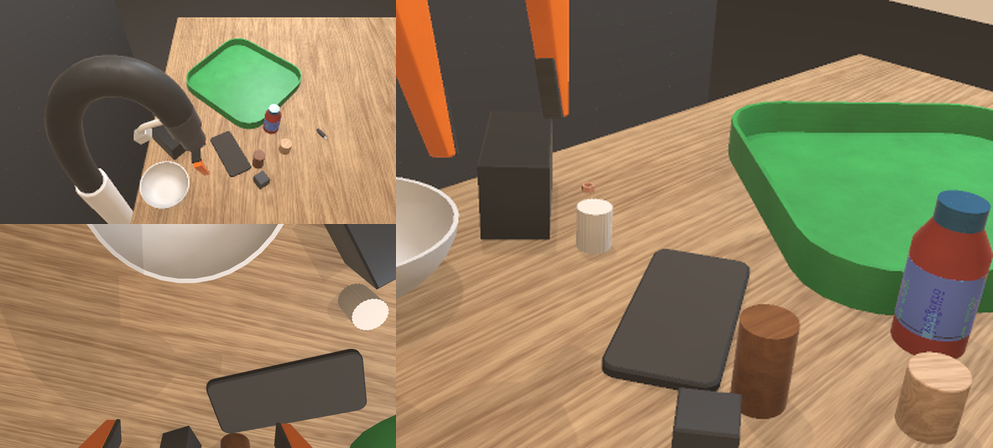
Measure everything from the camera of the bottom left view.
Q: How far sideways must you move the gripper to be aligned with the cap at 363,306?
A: Right: 11.6 cm
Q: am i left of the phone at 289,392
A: Yes
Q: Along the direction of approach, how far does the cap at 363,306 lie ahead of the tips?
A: 8.1 cm
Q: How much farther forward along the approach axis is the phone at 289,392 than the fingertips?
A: 12.8 cm
